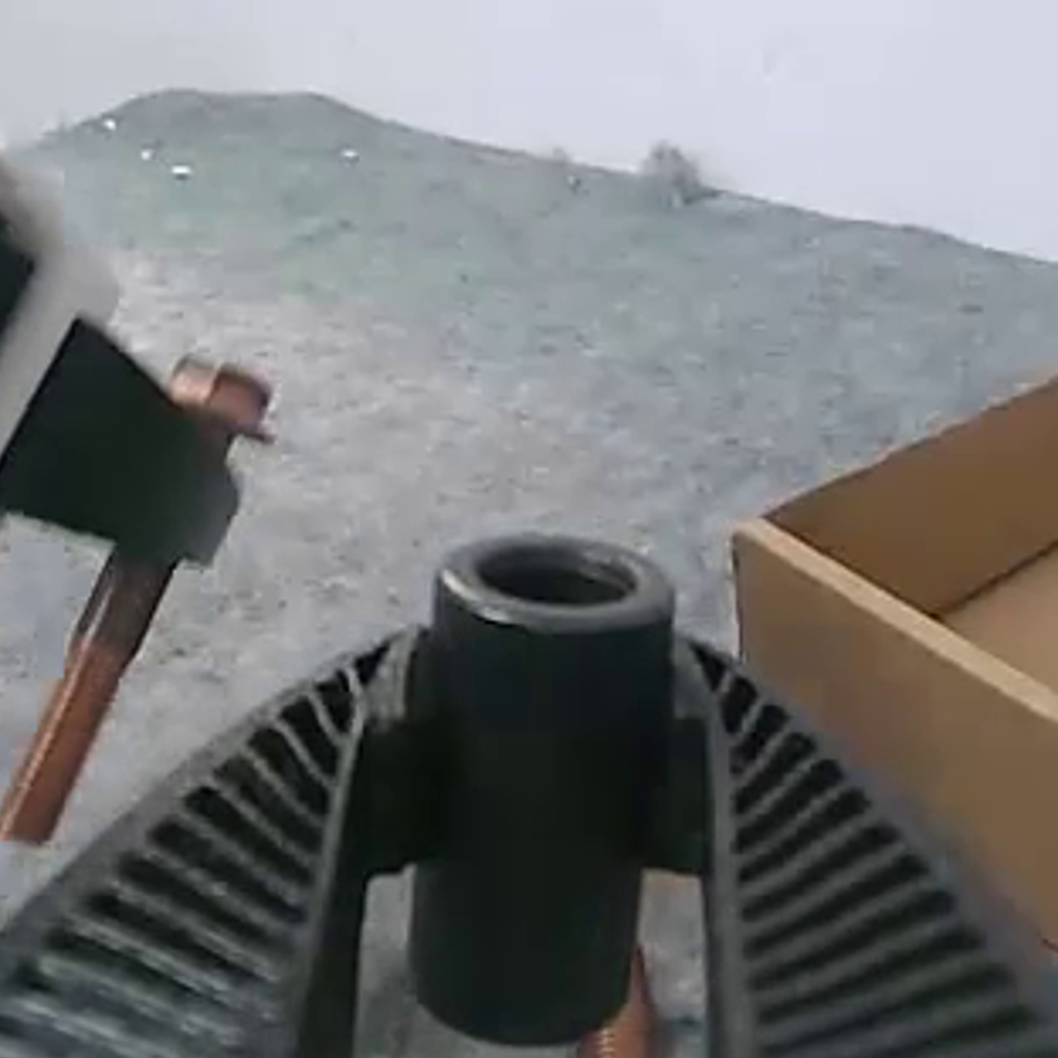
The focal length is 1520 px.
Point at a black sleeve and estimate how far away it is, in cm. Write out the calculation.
Position in the image: (544, 805)
Edge pixels: (543, 1047), (566, 535)
Size in pixels = √((566 − 543)² + (1047 − 535)²) = 513 px
Physical size ≈ 4.1 cm
Distance = focal length × physical size / size in pixels = 1520 × 4.1 / 513 = 12.1 cm
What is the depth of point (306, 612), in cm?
31.0
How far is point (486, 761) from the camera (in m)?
0.115
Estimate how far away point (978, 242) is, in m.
0.496
